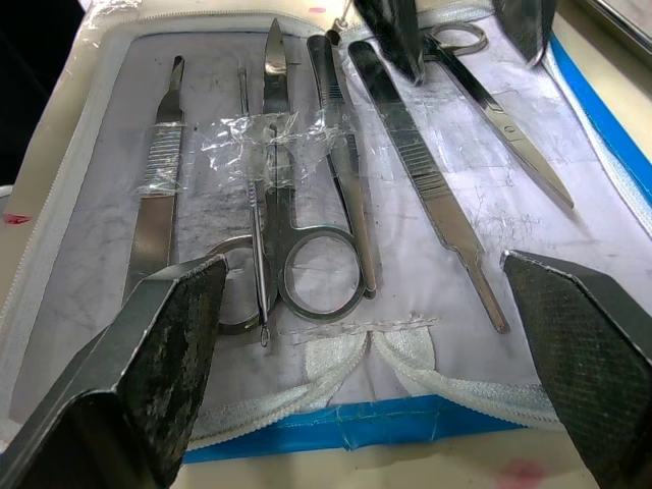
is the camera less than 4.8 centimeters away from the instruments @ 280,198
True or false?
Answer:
false
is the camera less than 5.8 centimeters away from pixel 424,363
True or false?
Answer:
false
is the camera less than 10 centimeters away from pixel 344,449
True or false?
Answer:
true
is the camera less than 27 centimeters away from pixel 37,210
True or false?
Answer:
true
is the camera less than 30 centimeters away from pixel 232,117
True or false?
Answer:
true
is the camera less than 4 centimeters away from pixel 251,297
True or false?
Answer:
false
